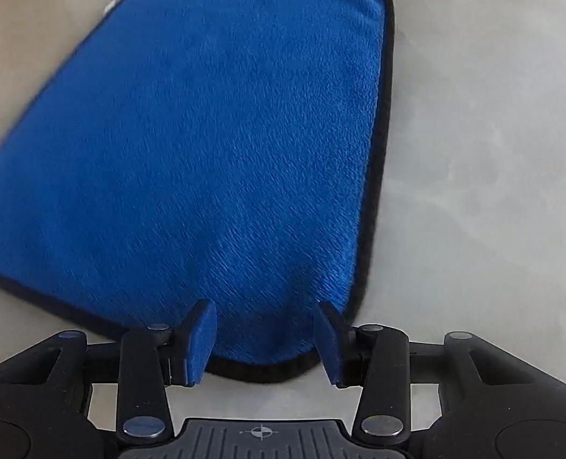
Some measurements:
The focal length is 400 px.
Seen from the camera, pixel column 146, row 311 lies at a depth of 6.5in.
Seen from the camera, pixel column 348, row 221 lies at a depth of 7.1in.
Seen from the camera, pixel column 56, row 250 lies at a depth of 7.2in.
